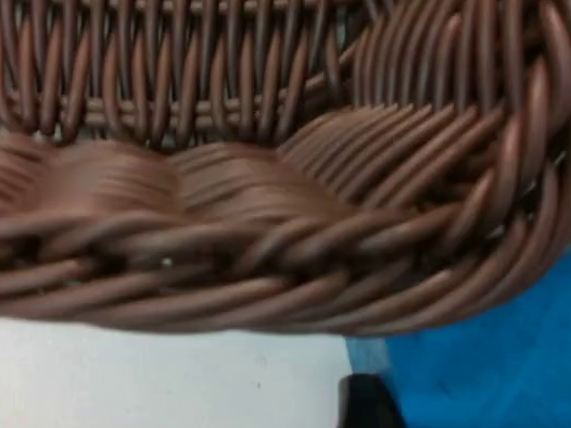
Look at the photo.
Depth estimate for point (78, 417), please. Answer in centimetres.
Point (78, 417) sits about 14.2 centimetres away.
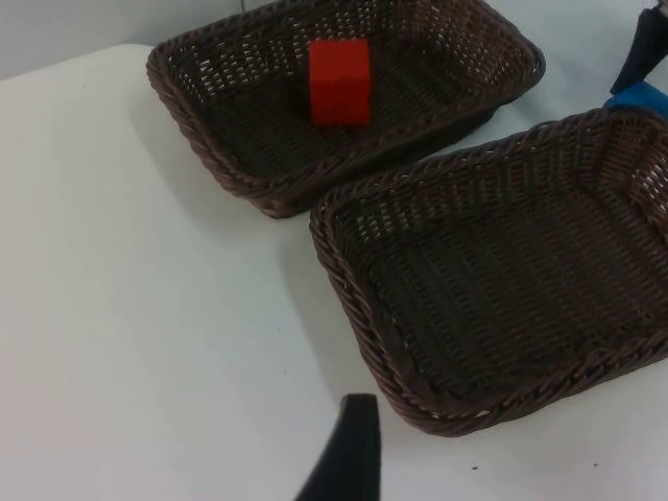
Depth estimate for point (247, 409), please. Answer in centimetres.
Point (247, 409) sits about 42.7 centimetres away.
